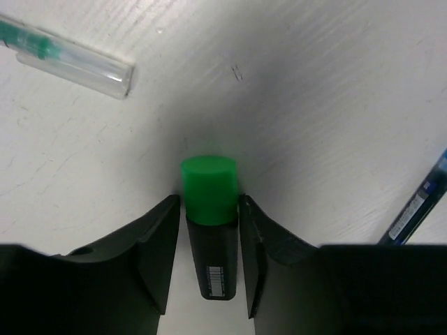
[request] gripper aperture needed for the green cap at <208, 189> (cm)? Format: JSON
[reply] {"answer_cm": 2.7}
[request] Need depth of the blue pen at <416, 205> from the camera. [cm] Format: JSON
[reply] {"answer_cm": 14.5}
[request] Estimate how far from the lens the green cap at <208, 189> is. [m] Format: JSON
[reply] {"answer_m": 0.127}
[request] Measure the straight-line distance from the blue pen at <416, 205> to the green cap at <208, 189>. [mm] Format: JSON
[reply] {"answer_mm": 112}
